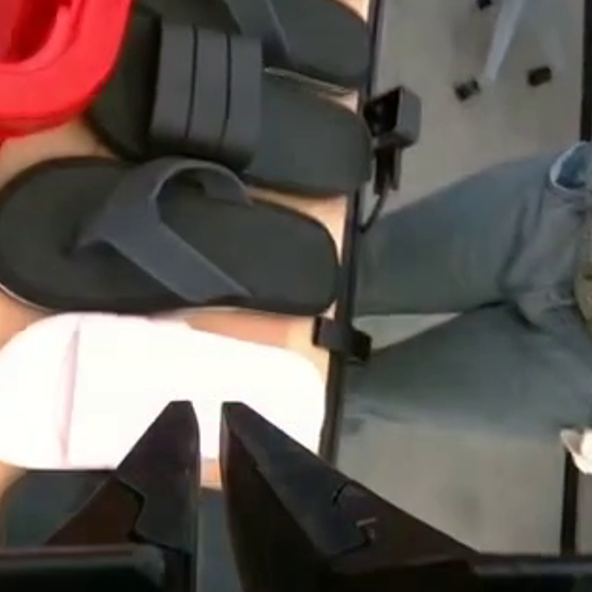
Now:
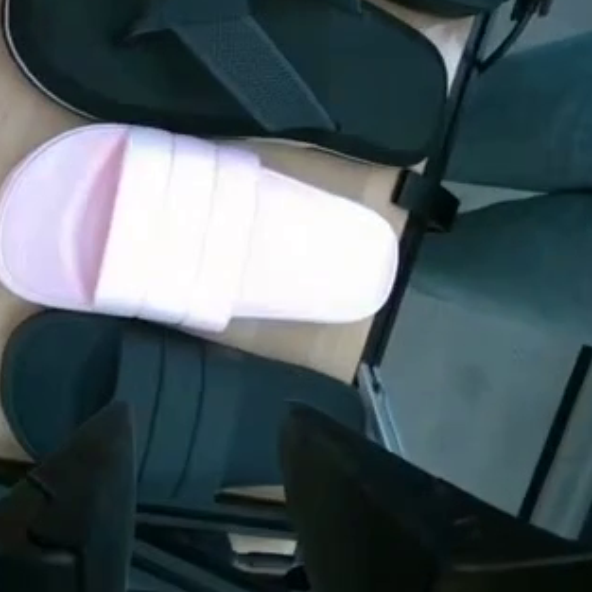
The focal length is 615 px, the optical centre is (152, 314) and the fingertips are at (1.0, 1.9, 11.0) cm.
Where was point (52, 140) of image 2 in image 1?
[21, 332]
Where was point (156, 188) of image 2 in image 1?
[108, 358]
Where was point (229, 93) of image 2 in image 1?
[156, 279]
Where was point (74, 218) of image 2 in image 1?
[44, 392]
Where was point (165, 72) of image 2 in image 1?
[105, 270]
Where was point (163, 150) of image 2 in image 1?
[111, 328]
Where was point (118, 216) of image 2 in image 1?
[79, 385]
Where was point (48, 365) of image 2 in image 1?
[34, 518]
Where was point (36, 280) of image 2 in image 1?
[18, 447]
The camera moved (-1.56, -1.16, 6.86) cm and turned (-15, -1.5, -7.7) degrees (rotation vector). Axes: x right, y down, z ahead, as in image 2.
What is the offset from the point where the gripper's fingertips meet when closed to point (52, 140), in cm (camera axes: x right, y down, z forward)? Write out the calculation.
Same point in image 1: (21, 332)
Lens distortion: small, but the shift is too small to rely on once the turn is undone
Depth by eye ≈ 30.5 cm
Right of the camera = (x - centre x) × depth / focal length = (52 - 152) × 30.5 / 615 = -5.0 cm
Down from the camera = (y - centre y) × depth / focal length = (140 - 314) × 30.5 / 615 = -8.6 cm
From the fingertips = (right, down, depth) - fingertips = (-5.0, -8.6, 30.5) - (1.0, 1.9, 11.0) = (-6.0, -10.5, 19.5) cm
Would closing now pinch that exact spot? no
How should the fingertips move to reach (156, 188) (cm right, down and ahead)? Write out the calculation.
Same point in image 1: (108, 358)
Lens distortion: small
With the camera's turn undone = (108, 358) rotated by (15, 1.5, 7.7) degrees = (129, 191)
Shift in x = 129 - 156 = -27 px
Pixels from centre = 129 - 152 = -23 px
Depth = (focal length × move right - pixels from centre × move ahead) / shift = (615 × (-1.56) - (-23) × 6.86) / (-27) = (-959.4 - (-157.78)) / (-27) = -801.62 / (-27) = 29.7 cm
Right of the camera = (x - centre x) × depth / focal length = (156 - 152) × 29.7 / 615 = 0.2 cm
Down from the camera = (y - centre y) × depth / focal length = (188 - 314) × 29.7 / 615 = -6.1 cm
From the fingertips = (right, down, depth) - fingertips = (0.2, -6.1, 29.7) - (1.0, 1.9, 11.0) = (-0.8, -8.0, 18.7) cm
Would closing now pinch that exact spot? no
